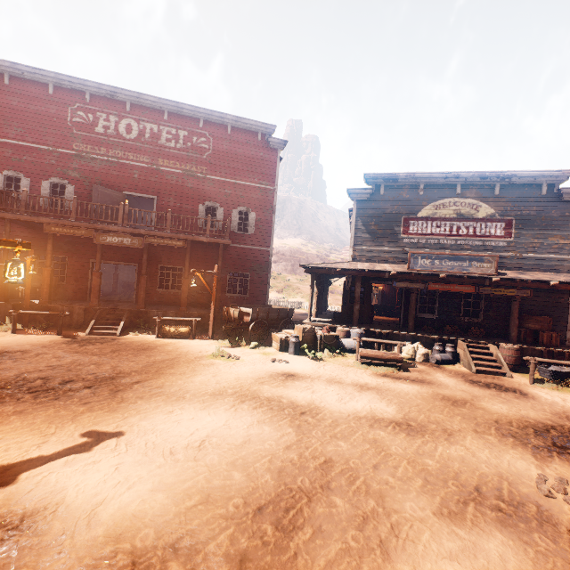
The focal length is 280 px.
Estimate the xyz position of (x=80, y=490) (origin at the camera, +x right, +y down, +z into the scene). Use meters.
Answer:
(-2.48, 2.49, 3.46)

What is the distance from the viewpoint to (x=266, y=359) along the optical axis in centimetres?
1033

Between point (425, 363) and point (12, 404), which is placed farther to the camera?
point (425, 363)

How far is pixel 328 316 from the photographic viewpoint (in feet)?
57.7

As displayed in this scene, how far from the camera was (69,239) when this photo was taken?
15555mm

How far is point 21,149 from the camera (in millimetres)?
14898

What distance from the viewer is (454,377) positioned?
9938mm

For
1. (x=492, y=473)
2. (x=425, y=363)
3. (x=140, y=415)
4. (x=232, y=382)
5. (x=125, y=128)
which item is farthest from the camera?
(x=125, y=128)

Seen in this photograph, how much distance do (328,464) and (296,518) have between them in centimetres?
120

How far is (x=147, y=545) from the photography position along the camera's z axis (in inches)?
112

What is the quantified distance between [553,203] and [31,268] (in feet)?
74.7

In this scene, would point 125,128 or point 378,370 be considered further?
point 125,128

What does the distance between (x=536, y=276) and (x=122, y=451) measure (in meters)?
15.5

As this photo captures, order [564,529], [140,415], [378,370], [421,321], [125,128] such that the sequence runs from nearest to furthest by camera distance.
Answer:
[564,529] < [140,415] < [378,370] < [421,321] < [125,128]

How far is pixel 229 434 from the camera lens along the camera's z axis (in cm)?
502

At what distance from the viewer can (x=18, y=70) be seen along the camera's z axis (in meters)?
14.6

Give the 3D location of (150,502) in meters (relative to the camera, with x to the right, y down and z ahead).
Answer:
(-1.59, 2.56, 3.35)

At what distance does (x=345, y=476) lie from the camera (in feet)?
13.5

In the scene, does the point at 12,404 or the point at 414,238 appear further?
the point at 414,238

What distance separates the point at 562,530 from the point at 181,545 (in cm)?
445

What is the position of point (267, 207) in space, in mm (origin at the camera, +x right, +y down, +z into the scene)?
(-1131, -5018, 18562)

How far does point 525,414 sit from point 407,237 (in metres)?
9.57

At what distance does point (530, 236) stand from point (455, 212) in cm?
343
